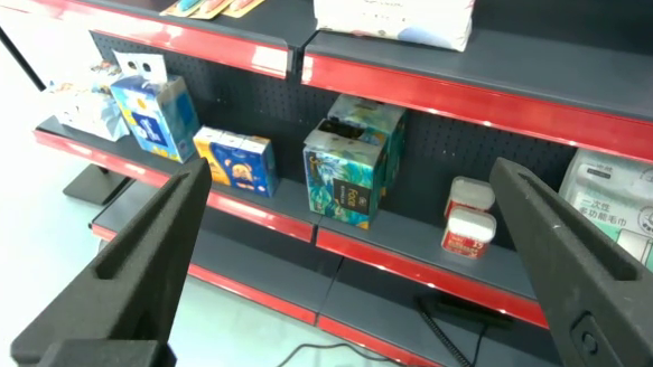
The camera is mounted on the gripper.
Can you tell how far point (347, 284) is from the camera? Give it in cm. 101.8 centimeters, roughly.
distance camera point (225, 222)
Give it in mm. About 1130 millimeters.
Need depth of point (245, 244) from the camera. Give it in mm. About 1079 millimeters from the camera.
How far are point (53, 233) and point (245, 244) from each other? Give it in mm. Straight line: 718 millimeters.
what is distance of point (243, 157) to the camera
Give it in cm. I'd say 70.8 centimeters.
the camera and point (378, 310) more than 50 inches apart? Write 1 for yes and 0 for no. 0
